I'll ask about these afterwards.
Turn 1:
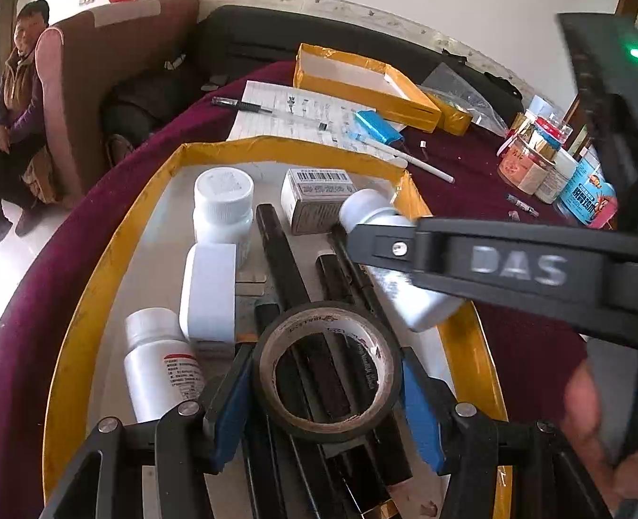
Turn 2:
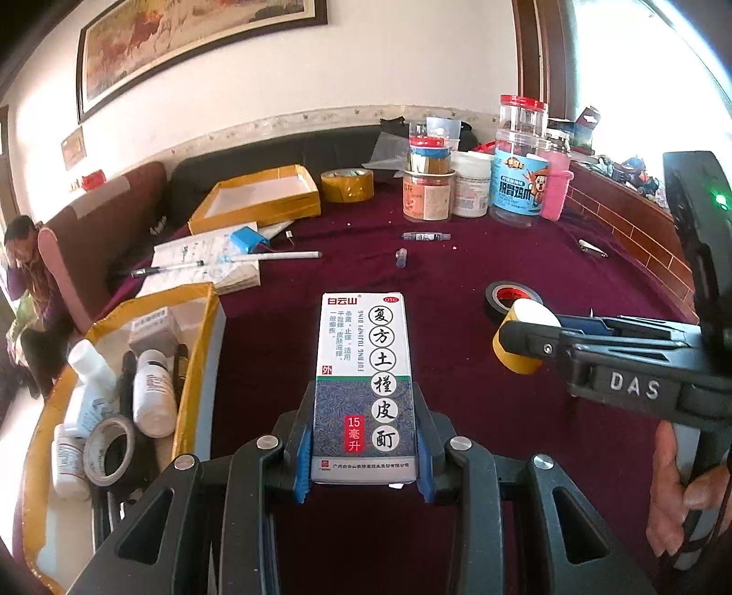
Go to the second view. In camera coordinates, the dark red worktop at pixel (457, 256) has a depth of 33 cm.
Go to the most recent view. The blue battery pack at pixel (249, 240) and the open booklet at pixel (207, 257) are 7 cm apart.
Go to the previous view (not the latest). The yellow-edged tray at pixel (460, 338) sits 14 cm from the camera.
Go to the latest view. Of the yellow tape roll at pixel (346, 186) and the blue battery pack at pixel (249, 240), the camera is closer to the blue battery pack.
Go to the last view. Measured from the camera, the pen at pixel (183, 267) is 34 cm away.
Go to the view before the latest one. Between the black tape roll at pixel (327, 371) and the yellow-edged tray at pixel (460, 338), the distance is 7 cm.
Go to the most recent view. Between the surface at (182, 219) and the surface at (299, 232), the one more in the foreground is the surface at (299, 232).
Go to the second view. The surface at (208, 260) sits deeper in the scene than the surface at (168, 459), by 21 cm.
